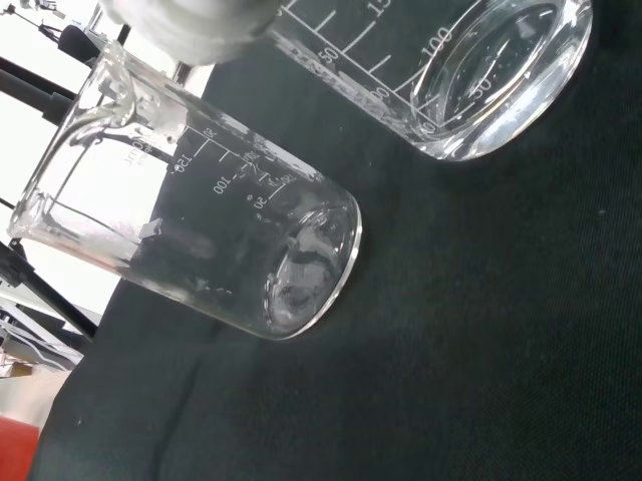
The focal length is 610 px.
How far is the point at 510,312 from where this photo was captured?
0.139 metres

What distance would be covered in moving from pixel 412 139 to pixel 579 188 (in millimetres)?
55

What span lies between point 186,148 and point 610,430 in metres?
0.131

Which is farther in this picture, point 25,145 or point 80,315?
point 25,145

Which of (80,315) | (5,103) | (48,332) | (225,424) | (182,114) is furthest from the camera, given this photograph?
(48,332)

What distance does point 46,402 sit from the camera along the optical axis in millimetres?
537

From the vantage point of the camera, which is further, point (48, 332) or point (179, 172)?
point (48, 332)

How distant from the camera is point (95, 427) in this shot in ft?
1.128

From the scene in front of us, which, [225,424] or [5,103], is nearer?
[225,424]

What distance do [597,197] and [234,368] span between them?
153 millimetres

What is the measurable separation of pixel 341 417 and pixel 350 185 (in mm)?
95

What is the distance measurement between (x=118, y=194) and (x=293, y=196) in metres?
0.058

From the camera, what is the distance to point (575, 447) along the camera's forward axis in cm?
11.2

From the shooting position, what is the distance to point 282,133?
12.99 inches

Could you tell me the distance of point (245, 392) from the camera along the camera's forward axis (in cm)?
22.3

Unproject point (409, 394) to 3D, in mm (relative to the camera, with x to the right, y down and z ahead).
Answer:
(21, 38, 153)

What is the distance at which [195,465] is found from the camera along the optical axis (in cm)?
22.7

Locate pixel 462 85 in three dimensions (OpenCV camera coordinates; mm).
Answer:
(36, -41, 162)

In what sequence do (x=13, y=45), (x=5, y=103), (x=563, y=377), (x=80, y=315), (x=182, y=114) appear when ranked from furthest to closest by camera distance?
(x=13, y=45) → (x=5, y=103) → (x=80, y=315) → (x=182, y=114) → (x=563, y=377)

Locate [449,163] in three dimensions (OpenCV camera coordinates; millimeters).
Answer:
(38, -24, 187)

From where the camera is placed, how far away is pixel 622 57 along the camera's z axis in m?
0.149

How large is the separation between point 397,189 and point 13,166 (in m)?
2.070

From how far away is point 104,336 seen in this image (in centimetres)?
42.9
